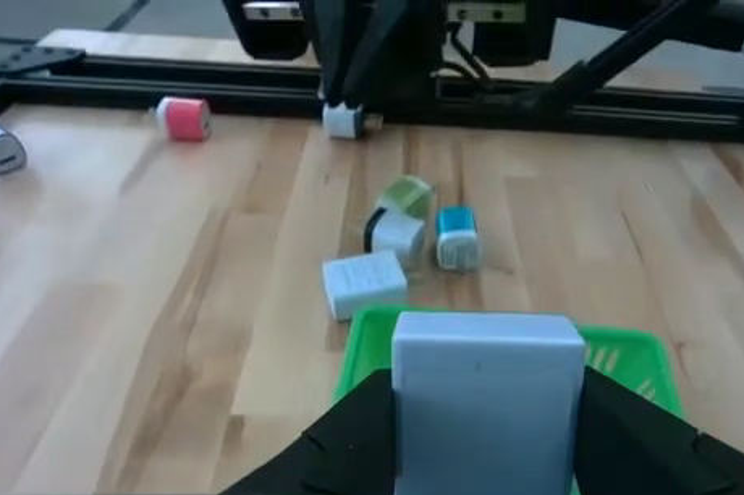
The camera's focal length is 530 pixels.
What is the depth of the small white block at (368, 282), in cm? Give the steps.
Real size ~ 4.7 cm
Edges: (327, 293), (403, 274)
Apparent size = sqrt((403 - 327)**2 + (293 - 274)**2) = 78 px
Distance from the camera = focal length * real size / apparent size = 530 * 4.7 / 78 = 31.9 cm
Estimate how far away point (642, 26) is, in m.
0.460
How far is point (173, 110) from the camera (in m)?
0.445
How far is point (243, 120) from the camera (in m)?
0.491
